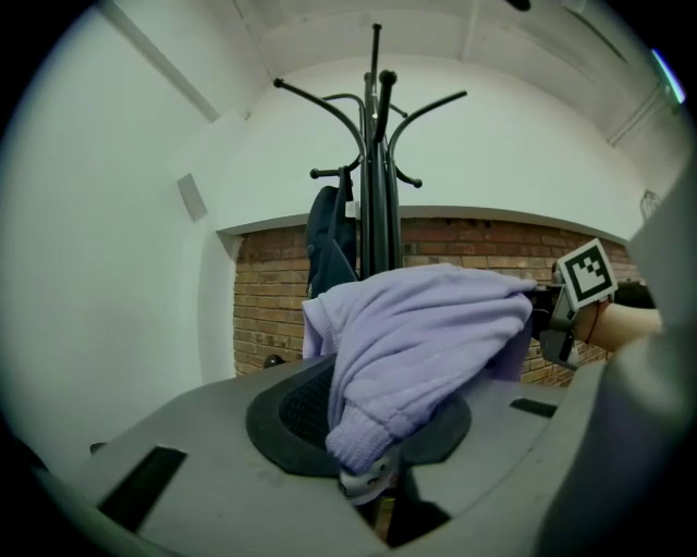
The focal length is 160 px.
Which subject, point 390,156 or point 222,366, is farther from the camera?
point 222,366

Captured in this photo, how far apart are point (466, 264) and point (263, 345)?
0.95 m

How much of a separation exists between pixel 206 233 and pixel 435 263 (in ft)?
3.35

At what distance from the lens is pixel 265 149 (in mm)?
662

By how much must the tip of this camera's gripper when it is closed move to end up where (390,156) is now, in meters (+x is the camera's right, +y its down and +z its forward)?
(0.055, -0.247, 0.114)

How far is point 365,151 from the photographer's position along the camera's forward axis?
0.23 metres

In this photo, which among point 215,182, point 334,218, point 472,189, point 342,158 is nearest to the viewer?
point 334,218

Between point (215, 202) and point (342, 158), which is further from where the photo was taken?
point (215, 202)

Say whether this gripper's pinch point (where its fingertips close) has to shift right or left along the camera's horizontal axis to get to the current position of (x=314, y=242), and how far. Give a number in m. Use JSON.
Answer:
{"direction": "left", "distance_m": 0.062}

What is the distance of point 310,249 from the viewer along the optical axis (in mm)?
238

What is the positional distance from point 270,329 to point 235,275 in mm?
357

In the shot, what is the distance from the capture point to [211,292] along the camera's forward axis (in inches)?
25.19

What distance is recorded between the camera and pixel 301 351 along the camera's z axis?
646 mm

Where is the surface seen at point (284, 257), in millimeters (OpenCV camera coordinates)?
(-304, -91, 724)

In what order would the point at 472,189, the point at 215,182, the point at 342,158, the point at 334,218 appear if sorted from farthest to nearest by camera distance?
the point at 215,182, the point at 342,158, the point at 472,189, the point at 334,218

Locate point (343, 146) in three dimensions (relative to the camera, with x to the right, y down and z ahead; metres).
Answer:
(-0.030, -0.545, 0.578)

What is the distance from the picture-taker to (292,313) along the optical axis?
2.227 ft

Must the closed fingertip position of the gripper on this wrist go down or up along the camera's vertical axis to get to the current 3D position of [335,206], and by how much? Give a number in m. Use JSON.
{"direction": "up", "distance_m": 0.155}

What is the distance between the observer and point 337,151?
0.58 meters

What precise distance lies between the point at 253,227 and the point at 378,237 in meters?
0.68

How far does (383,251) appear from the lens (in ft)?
0.68

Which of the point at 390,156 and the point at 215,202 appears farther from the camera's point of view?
the point at 215,202

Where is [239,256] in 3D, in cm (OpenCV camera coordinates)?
(-60.2, -11.2, 78.4)

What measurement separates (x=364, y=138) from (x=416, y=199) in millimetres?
330

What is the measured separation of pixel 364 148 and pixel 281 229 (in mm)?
637

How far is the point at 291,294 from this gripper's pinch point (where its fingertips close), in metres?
0.64

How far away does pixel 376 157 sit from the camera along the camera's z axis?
0.22 meters
